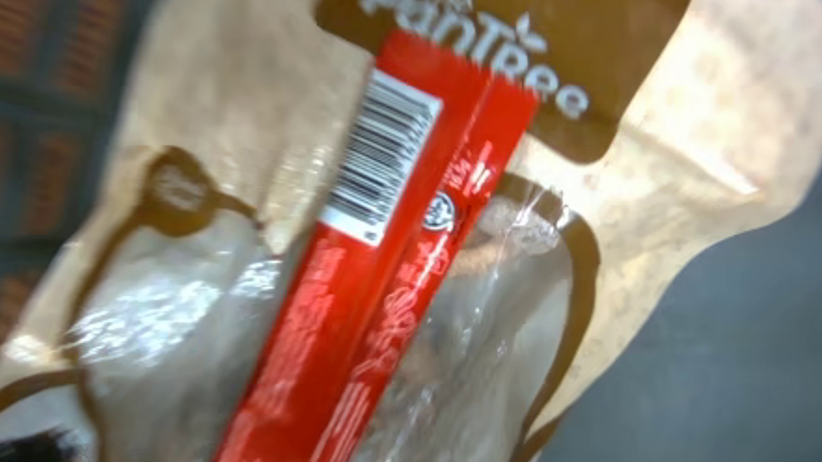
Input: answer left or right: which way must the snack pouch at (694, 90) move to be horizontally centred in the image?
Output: Left.
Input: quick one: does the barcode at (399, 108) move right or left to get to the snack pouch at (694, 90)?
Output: Right.
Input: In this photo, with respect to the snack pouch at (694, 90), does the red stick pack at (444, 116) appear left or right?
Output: Left.
